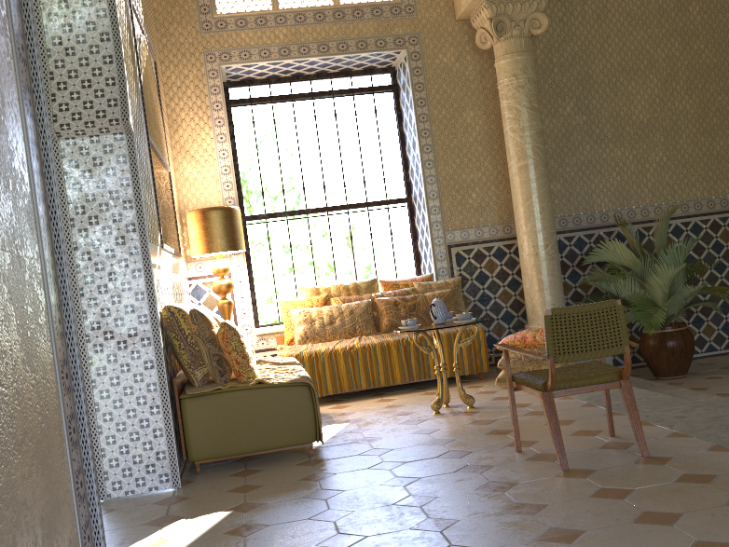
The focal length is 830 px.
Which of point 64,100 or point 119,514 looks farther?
point 64,100

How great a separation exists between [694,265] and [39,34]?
9180mm

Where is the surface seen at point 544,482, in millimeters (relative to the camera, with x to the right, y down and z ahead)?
(1285, 1487, 5838)

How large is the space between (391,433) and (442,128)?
19.2 feet

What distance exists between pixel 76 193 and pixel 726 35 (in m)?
10.9

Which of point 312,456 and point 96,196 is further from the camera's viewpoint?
point 312,456

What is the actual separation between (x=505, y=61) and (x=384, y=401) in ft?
17.1

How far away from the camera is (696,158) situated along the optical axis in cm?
1325

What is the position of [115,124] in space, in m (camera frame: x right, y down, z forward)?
(-2.09, -1.25, 6.98)

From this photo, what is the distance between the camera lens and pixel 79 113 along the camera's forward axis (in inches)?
274

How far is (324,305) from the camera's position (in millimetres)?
11907

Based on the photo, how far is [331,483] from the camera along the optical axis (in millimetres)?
6622

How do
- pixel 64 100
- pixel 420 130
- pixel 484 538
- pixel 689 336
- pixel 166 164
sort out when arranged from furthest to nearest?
pixel 420 130 > pixel 689 336 > pixel 166 164 > pixel 64 100 > pixel 484 538

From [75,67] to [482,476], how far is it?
15.6 ft

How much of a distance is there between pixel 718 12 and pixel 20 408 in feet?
44.0

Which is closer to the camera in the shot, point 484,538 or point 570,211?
point 484,538

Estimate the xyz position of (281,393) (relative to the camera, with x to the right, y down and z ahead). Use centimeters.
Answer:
(-77, 112, 763)

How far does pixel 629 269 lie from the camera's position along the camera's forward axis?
480 inches

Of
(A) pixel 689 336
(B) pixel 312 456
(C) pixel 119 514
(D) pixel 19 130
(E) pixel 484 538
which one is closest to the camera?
(D) pixel 19 130

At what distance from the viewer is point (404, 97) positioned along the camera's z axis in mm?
13199

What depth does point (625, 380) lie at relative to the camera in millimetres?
6385

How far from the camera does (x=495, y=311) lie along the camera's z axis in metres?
12.7

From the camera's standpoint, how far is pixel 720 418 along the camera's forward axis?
7.14m
